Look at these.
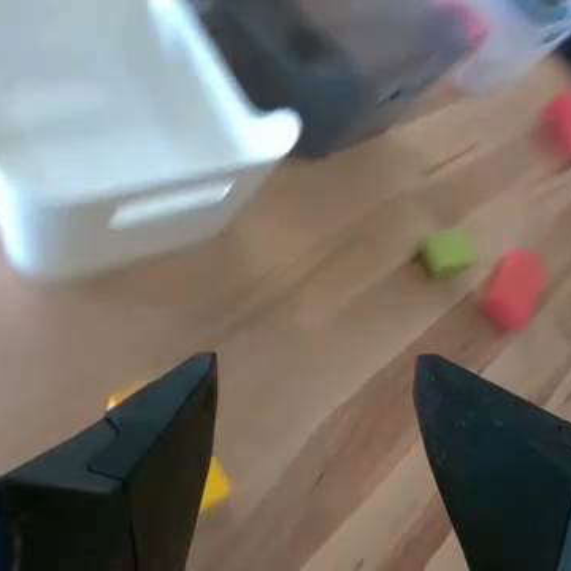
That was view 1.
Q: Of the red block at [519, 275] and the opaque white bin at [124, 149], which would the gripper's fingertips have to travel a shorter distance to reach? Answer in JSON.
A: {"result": "opaque white bin"}
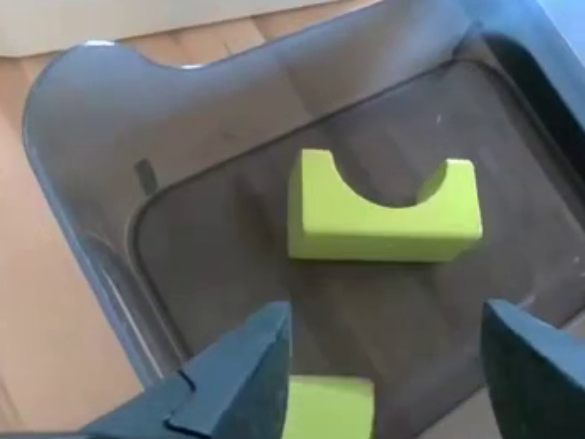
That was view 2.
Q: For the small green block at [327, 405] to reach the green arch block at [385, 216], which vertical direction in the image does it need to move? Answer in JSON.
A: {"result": "up"}
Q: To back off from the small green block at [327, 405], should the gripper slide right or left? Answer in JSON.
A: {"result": "right"}
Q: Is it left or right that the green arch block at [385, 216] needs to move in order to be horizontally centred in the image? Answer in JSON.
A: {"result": "left"}
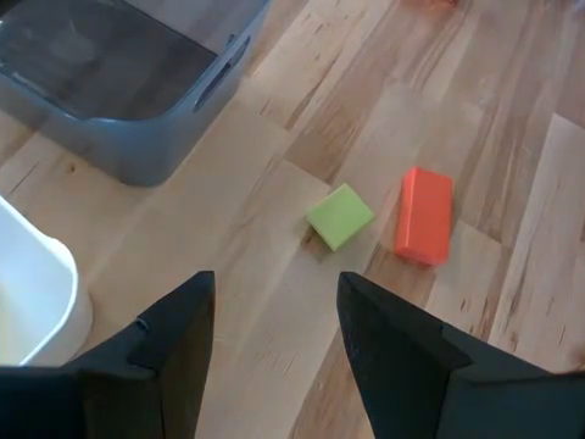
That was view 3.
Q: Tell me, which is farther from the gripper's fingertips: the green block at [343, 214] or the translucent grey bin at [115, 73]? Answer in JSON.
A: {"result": "translucent grey bin"}
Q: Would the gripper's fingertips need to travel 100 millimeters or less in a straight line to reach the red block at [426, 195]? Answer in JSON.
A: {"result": false}
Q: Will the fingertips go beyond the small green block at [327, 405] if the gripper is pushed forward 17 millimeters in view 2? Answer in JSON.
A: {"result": false}
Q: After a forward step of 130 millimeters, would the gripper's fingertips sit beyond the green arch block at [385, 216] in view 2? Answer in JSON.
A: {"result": true}
